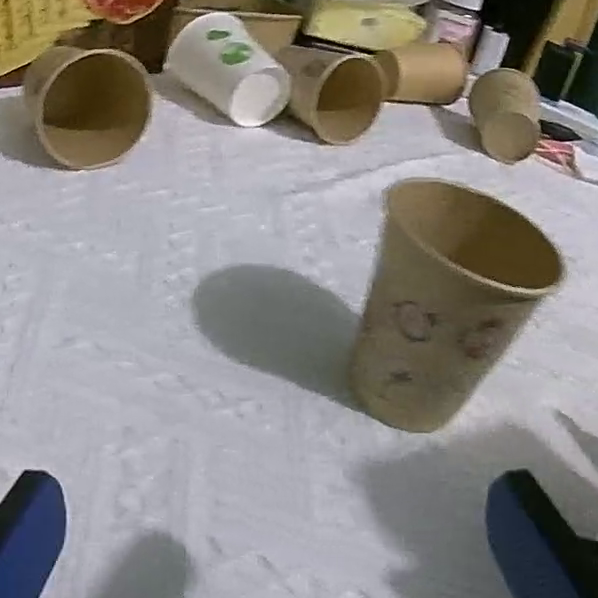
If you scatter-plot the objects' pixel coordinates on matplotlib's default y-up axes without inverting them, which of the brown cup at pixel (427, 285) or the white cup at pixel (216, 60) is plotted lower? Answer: The white cup
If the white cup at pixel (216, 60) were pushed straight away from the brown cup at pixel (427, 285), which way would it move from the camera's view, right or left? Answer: Left
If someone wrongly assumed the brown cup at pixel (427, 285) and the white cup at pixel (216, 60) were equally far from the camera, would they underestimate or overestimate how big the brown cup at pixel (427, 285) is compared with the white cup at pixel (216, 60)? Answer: Overestimate
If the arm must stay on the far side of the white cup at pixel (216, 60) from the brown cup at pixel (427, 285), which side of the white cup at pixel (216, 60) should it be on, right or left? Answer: Left
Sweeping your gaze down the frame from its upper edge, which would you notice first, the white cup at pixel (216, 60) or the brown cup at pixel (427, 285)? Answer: The white cup
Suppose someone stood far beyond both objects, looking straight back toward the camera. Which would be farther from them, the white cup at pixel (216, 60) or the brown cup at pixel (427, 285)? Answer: The brown cup
